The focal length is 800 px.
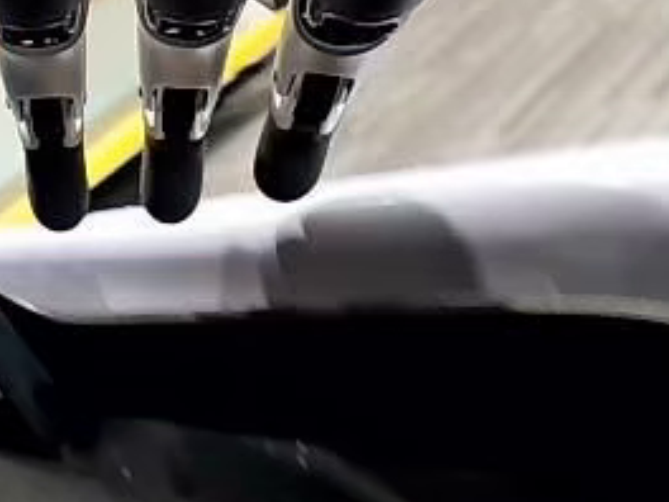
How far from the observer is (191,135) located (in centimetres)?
16.6

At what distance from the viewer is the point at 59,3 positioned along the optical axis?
0.394 feet

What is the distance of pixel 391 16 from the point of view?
123mm

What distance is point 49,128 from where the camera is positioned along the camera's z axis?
0.159m

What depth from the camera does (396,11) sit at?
0.396ft

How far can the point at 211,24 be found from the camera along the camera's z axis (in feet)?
0.432
